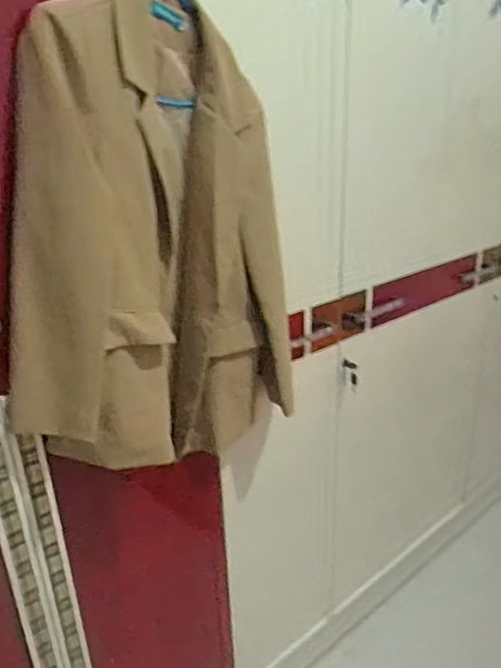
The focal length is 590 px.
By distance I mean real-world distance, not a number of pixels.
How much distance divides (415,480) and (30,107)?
189.9 cm

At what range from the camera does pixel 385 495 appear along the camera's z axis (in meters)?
2.238

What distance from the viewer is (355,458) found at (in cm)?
212.0

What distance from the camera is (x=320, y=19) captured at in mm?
1146

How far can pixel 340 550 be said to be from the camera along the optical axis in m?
2.097

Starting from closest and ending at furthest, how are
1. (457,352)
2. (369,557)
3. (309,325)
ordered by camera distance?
(309,325) → (457,352) → (369,557)

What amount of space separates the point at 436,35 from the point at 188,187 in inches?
30.85

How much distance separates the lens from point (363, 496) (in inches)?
86.13

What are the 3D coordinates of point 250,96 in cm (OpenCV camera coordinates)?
(0.1, -38.8, 100.9)

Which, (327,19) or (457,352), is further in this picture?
(457,352)

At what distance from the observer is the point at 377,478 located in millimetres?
2207

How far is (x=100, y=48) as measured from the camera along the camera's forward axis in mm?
834

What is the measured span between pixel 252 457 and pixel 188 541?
237 mm

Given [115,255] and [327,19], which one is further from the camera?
[327,19]

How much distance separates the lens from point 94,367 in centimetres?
87.3

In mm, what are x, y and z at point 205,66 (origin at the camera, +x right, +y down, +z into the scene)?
(-69, -414, 966)

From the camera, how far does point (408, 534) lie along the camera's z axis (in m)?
2.281

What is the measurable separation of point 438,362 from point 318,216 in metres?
0.933

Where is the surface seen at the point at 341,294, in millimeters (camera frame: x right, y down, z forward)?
(212, -91, 1382)

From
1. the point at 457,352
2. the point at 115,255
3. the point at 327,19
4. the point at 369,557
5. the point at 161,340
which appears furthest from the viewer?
the point at 369,557

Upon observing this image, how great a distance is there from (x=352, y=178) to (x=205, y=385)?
58.1cm

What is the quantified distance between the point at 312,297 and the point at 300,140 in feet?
1.144
